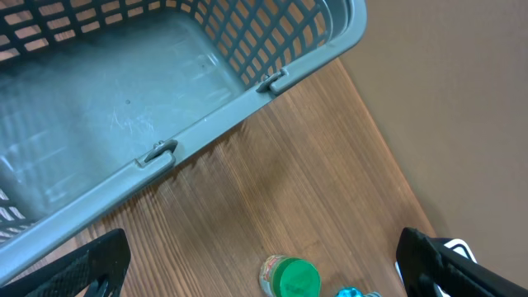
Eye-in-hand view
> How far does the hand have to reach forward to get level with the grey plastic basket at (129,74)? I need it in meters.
0.354 m
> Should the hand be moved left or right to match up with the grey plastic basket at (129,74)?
Left
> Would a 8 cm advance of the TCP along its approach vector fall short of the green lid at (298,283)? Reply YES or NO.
YES
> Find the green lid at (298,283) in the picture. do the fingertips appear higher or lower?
Higher
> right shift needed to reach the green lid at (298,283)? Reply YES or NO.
YES
